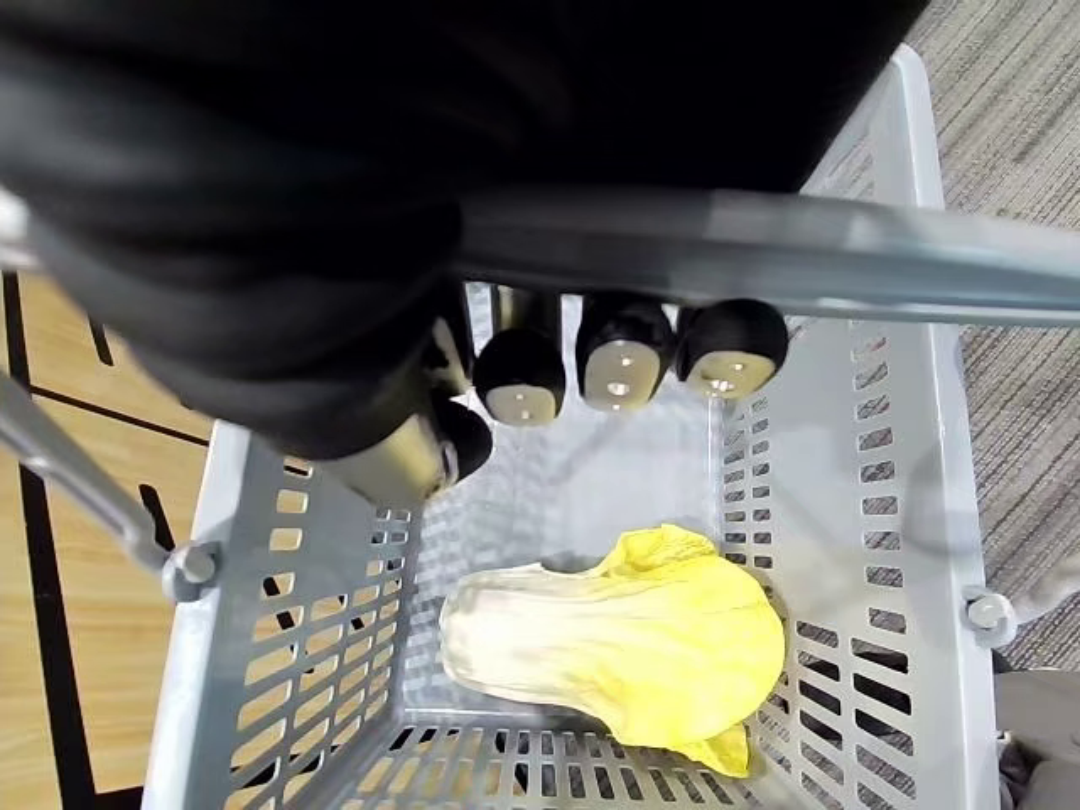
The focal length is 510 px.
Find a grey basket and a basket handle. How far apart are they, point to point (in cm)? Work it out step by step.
Grey basket: at (321, 556), depth ≈ 21.8 cm
Basket handle: at (761, 253), depth ≈ 6.9 cm
Gap across the image ≈ 14.4 cm
Depth gap = 21.8 - 6.9 = 14.9 cm
Straight-line distance = sqrt(gap across the image^2 + depth gap^2) = sqrt(14.4^2 + 14.9^2) = 20.7 cm
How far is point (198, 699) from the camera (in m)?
0.149
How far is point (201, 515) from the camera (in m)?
0.156
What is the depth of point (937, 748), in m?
0.156
